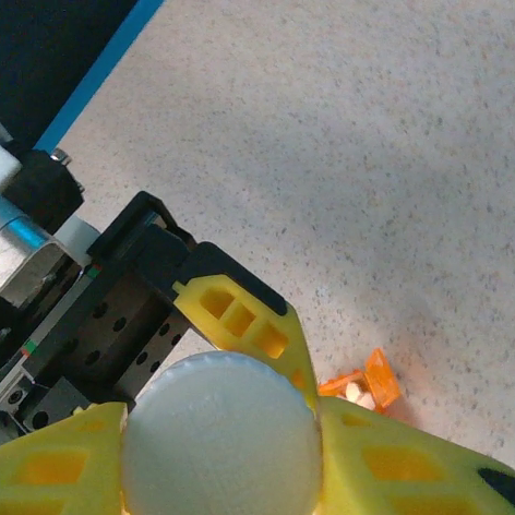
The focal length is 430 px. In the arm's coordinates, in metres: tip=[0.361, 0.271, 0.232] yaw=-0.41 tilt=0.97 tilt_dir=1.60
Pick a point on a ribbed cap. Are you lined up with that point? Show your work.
Ribbed cap: pixel (220, 438)
Where the gripper would land, going straight down: (222, 424)
Offset right in the image ≈ 0.007 m
Offset up in the image ≈ -0.002 m
Image right, in the arm's axes = (cos(yaw), sin(yaw)) = (cos(-0.41), sin(-0.41)) = (0.917, -0.399)
Image up, in the arm's axes = (-sin(yaw), cos(yaw)) = (0.399, 0.917)
Move = offset right * image right + offset up * image up = 0.007 * (0.917, -0.399) + (-0.002) * (0.399, 0.917) = (0.006, -0.005) m
New position = tip + move = (0.361, 0.271) + (0.006, -0.005) = (0.367, 0.266) m
Distance to move = sqrt(0.006^2 + (-0.005)^2) = 0.008 m
Lined up (within 0.02 m)? 0.008 < 0.02, so yes
